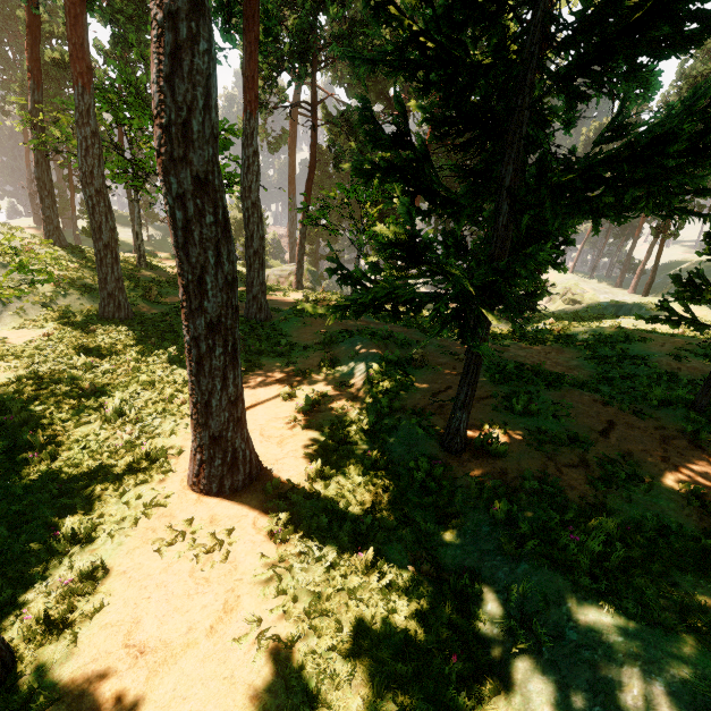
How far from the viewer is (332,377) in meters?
12.5

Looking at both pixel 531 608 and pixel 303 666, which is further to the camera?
pixel 531 608

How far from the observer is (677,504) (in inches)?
252

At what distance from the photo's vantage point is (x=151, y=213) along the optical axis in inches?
2389

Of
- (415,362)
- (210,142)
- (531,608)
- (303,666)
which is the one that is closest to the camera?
(303,666)

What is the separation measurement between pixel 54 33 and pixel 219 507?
1994 inches

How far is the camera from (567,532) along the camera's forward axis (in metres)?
5.22

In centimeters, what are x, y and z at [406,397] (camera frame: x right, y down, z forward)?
(147, 121, 1041)

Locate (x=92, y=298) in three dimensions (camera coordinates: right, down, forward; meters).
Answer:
(-13.24, -2.84, 18.36)

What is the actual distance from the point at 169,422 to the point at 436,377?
26.8 ft

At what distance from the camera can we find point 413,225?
355 centimetres

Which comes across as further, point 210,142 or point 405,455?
point 405,455

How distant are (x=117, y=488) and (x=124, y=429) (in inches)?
86.0

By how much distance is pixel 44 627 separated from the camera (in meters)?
4.60

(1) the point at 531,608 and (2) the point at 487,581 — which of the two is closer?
(1) the point at 531,608

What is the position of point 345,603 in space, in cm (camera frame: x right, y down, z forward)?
(-14, 347, 504)

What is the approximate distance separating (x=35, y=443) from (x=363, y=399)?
769 cm

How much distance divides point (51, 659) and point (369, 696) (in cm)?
384

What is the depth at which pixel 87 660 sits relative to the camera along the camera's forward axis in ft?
14.5

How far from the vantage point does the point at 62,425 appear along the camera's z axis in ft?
29.3

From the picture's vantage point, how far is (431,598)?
5180 mm

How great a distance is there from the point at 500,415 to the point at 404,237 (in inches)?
296

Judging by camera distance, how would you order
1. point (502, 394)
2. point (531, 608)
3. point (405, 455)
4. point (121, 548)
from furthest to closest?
point (502, 394) > point (405, 455) > point (121, 548) > point (531, 608)
